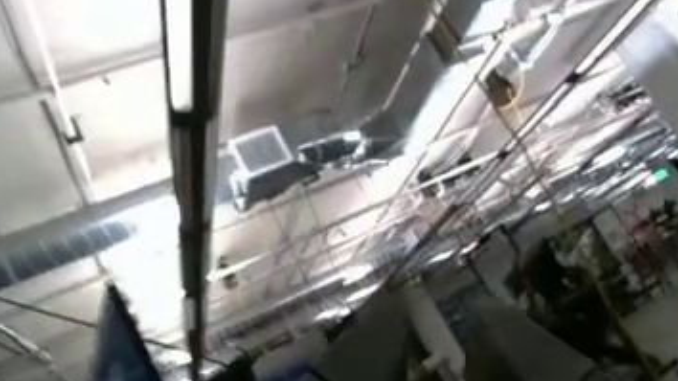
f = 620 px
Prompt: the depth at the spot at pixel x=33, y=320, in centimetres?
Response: It's 493.0cm away.

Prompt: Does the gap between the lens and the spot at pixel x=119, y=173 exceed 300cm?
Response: Yes

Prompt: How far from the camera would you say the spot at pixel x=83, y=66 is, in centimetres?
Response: 329.9cm.

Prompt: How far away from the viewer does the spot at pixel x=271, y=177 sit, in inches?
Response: I'd estimate 182.3in.

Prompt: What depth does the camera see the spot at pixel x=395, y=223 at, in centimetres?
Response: It's roughly 591.3cm from the lens.

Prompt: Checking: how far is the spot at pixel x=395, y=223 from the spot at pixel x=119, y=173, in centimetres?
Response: Around 269.2cm.

